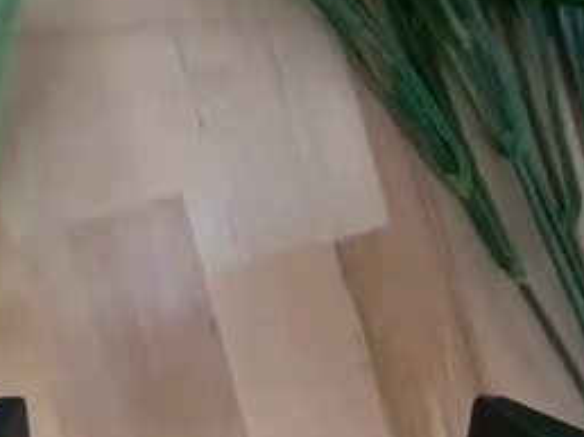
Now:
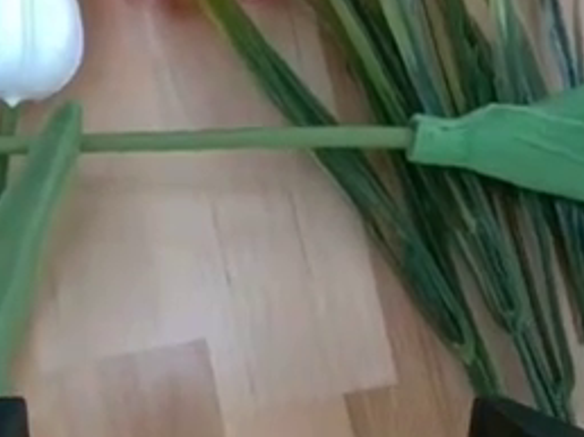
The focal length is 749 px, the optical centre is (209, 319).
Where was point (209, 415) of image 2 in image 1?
[190, 273]
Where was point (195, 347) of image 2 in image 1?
[171, 203]
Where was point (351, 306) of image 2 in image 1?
[336, 144]
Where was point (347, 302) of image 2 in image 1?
[331, 139]
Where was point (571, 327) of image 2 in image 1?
[577, 148]
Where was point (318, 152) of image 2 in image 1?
out of view
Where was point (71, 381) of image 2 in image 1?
[42, 248]
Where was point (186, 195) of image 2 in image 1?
[149, 34]
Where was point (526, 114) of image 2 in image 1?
out of view
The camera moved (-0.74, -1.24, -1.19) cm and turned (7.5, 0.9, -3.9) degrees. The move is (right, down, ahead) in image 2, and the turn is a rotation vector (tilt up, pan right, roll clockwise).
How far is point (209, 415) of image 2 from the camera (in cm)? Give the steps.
Match in image 1: (190, 273)
Lens distortion: small
With the camera's turn undone = (190, 273) rotated by (-7.5, -0.9, 3.9) degrees = (178, 370)
Disparity in y = 370 - 415 = -45 px
Pixels from centre = 370 - 319 = 51 px
Depth = (focal length * move down - pixels from centre * move ahead) / disparity = (749 * (-1.24) - 51 * (-1.19)) / (-45) = (-928.76 - (-60.69)) / (-45) = -868.07 / (-45) = 19.3 cm
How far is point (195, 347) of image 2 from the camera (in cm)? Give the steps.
Match in image 1: (171, 203)
Lens distortion: small
With the camera's turn undone = (171, 203) rotated by (-7.5, -0.9, 3.9) degrees = (164, 299)
Disparity in y = 299 - 347 = -48 px
Pixels from centre = 299 - 319 = -20 px
Depth = (focal length * move down - pixels from centre * move ahead) / disparity = (749 * (-1.24) - (-20) * (-1.19)) / (-48) = (-928.76 - 23.8) / (-48) = -952.56 / (-48) = 19.8 cm
